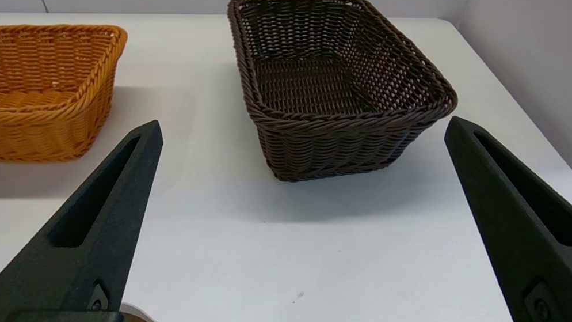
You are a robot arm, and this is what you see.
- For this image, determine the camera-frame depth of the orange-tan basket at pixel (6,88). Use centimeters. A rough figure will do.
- roughly 49 centimetres
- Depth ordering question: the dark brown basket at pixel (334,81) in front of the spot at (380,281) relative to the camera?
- no
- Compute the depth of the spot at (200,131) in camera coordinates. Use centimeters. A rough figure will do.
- roughly 47 centimetres
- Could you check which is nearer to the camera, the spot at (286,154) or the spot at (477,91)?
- the spot at (286,154)
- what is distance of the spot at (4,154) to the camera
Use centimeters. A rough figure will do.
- roughly 38 centimetres
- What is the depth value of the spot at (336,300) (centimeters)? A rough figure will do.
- roughly 32 centimetres
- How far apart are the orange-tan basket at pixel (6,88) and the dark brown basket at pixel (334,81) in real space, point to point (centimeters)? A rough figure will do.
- roughly 49 centimetres
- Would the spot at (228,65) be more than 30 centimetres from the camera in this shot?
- yes
